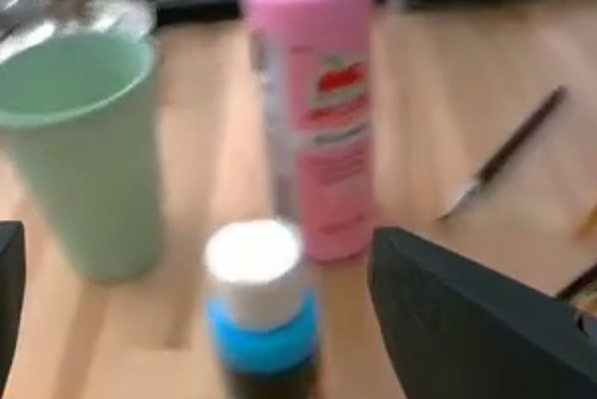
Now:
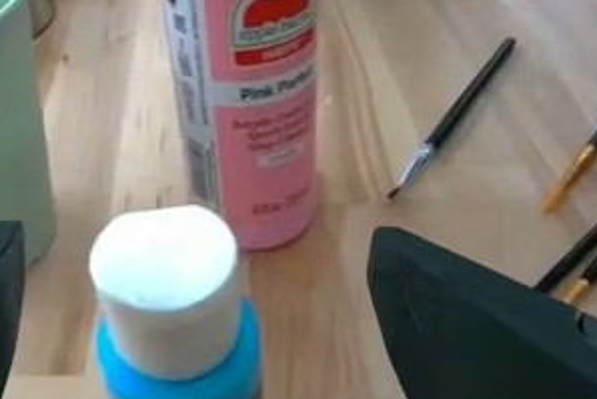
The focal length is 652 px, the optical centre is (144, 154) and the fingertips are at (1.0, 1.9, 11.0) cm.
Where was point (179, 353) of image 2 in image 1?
[261, 313]
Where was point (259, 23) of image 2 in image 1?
[328, 89]
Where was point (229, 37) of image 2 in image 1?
[305, 99]
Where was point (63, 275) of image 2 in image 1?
[173, 278]
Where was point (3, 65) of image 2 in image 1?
[134, 121]
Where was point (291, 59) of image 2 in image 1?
[351, 115]
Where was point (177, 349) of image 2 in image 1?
[260, 310]
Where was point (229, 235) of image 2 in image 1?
[297, 244]
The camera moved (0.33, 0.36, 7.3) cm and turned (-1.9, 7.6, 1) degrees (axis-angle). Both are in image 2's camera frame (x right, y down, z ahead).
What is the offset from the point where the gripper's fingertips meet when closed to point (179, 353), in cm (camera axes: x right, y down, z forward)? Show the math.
Match in image 1: (261, 313)
Lens distortion: small
Without the rotation = (261, 313) rotated by (1.9, -7.6, -1) degrees = (175, 287)
Shift in y = 287 - 353 = -66 px
Pixels from centre = 287 - 154 = 133 px
Depth = (focal length · move down - pixels from centre · move ahead) / shift = (652 · 0.36 - 133 · 7.3) / (-66) = (234.72 - 970.9) / (-66) = -736.18 / (-66) = 11.2 cm
Right of the camera = (x - centre x) · depth / focal length = (179 - 144) · 11.2 / 652 = 0.6 cm
Down from the camera = (y - centre y) · depth / focal length = (353 - 154) · 11.2 / 652 = 3.4 cm
Offset = (right, down, depth) - fingertips = (0.6, 3.4, 11.2) - (1.0, 1.9, 11.0) = (-0.4, 1.5, 0.2) cm
Between the fingers? maybe
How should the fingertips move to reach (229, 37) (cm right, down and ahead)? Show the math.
Match in image 1: (305, 99)
Lens distortion: small
Without the rotation = (305, 99) rotated by (1.9, -7.6, -1) degrees = (215, 77)
Shift in y = 77 - 37 = 40 px
Pixels from centre = 77 - 154 = -77 px
Depth = (focal length · move down - pixels from centre · move ahead) / shift = (652 · 0.36 - (-77) · 7.3) / 40 = (234.72 - (-562.1)) / 40 = 796.82 / 40 = 19.9 cm
Right of the camera = (x - centre x) · depth / focal length = (229 - 144) · 19.9 / 652 = 2.6 cm
Down from the camera = (y - centre y) · depth / focal length = (37 - 154) · 19.9 / 652 = -3.6 cm
Offset = (right, down, depth) - fingertips = (2.6, -3.6, 19.9) - (1.0, 1.9, 11.0) = (1.6, -5.5, 8.9) cm
Between the fingers? no
